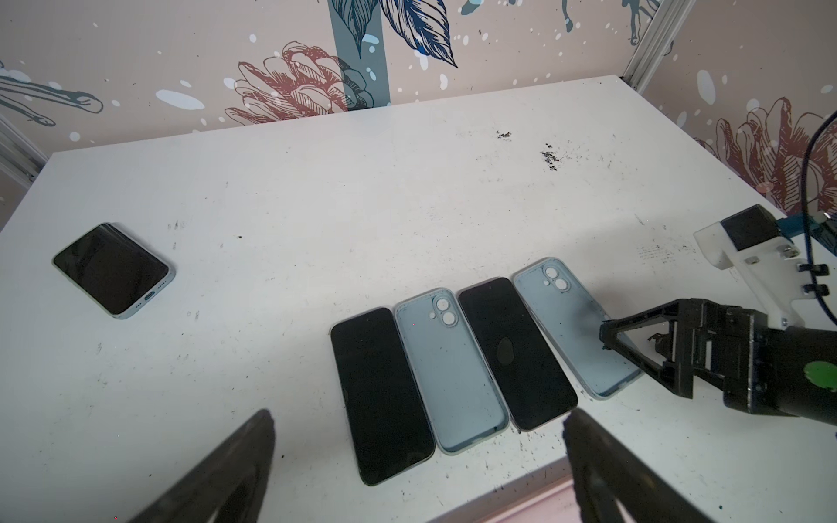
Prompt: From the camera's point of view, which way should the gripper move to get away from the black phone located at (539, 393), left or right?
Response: left

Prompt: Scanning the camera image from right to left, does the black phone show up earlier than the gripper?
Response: yes

